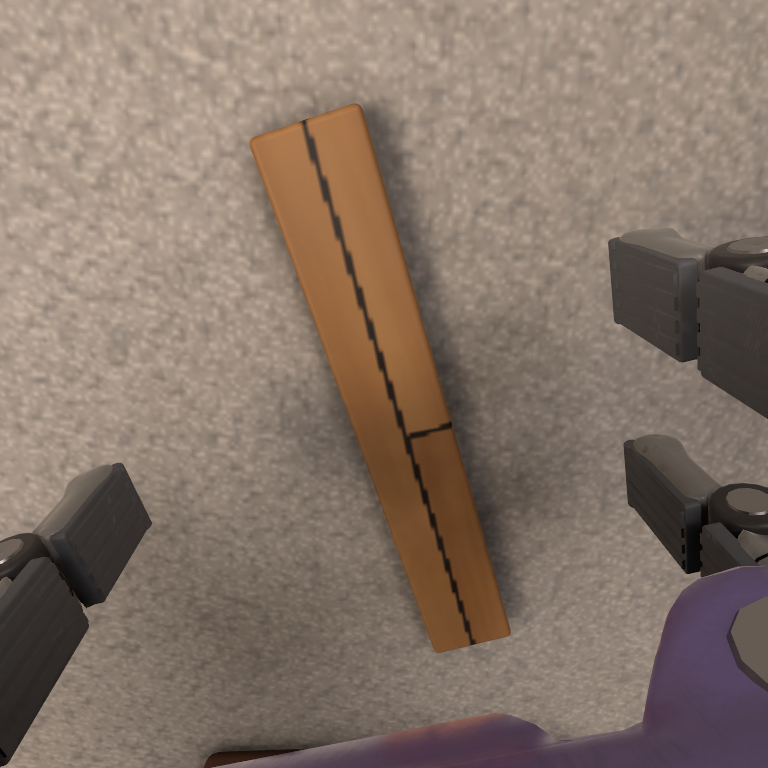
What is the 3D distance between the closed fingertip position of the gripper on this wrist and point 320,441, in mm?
56

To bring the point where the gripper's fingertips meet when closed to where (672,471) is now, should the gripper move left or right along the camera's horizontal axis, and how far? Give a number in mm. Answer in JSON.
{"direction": "right", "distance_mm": 71}

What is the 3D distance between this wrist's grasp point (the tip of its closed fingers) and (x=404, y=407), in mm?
37

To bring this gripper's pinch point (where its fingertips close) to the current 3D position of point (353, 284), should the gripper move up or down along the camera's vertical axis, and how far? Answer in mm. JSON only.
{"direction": "up", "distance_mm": 44}

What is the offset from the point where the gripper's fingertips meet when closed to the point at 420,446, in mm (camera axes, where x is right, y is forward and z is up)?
(15, 41, -7)

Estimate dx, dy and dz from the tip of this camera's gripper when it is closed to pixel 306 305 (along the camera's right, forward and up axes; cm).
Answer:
(-2.2, 3.2, 3.9)

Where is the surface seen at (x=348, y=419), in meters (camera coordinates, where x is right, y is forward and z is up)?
(-0.012, 0.195, -0.012)

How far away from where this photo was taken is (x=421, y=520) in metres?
0.200

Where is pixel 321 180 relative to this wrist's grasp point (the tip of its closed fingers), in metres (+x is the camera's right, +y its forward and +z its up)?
(-0.014, 0.007, 0.070)

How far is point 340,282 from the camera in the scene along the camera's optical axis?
16.5 centimetres

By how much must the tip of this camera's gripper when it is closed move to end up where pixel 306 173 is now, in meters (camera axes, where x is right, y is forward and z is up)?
(-0.018, 0.007, 0.072)

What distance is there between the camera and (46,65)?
150 mm

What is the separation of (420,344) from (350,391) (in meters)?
0.027

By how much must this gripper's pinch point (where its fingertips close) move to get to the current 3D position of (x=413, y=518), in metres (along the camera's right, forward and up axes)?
(0.014, 0.053, -0.034)

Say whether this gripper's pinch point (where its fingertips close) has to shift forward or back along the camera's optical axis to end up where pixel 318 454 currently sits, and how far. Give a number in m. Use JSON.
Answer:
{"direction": "forward", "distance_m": 0.054}

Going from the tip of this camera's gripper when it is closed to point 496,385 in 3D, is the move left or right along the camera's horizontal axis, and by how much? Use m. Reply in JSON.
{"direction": "right", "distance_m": 0.042}

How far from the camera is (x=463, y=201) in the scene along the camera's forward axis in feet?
0.550

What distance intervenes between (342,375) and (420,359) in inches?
0.99

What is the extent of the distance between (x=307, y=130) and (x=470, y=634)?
0.190 m

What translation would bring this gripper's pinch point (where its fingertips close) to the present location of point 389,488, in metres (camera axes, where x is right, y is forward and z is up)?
(0.005, 0.047, -0.022)
